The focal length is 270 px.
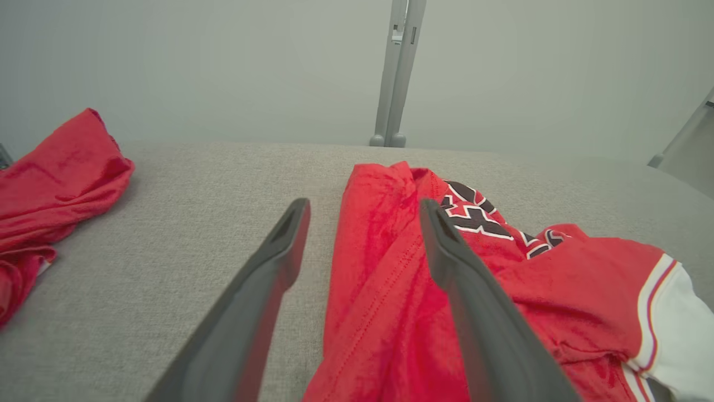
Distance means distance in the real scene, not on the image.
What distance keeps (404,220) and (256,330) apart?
0.606 ft

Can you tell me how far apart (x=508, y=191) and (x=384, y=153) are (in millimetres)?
175

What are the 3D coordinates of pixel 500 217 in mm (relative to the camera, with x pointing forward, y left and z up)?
(262, -139, -25)

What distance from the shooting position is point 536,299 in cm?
17.8

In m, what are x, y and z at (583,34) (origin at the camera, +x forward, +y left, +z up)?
(0.634, -0.550, 0.379)

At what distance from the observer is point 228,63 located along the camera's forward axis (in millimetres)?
595

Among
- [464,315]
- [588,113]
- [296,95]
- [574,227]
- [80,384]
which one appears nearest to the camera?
[464,315]

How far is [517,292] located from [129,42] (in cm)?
78.4

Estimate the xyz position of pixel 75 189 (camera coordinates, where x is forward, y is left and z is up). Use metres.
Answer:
(0.238, 0.257, 0.002)

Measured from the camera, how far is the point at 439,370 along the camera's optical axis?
0.162m

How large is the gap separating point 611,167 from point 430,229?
1.802ft

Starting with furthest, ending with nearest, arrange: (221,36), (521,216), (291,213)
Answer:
(221,36) → (521,216) → (291,213)

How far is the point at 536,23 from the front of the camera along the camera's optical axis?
2.007 ft

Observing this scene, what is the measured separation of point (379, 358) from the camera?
0.498 ft

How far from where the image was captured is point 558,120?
0.776 metres

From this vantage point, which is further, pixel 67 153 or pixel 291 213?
pixel 67 153

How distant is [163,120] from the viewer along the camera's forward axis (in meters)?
0.655

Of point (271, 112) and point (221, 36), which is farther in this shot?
point (271, 112)

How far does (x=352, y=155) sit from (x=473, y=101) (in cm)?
48.4

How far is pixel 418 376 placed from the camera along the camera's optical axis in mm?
165

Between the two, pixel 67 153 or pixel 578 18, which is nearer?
pixel 67 153

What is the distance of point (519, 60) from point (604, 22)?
0.702 feet

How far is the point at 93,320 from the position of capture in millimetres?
179
